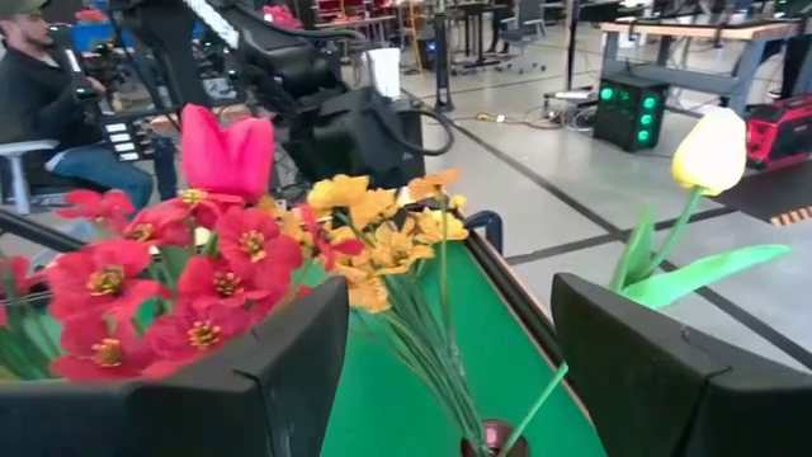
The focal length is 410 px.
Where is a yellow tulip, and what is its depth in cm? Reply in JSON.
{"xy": [711, 145], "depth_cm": 21.9}
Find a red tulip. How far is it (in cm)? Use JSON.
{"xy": [229, 145], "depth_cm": 18.9}
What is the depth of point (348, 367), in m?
0.466
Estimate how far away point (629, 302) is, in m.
0.084
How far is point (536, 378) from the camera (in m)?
0.425
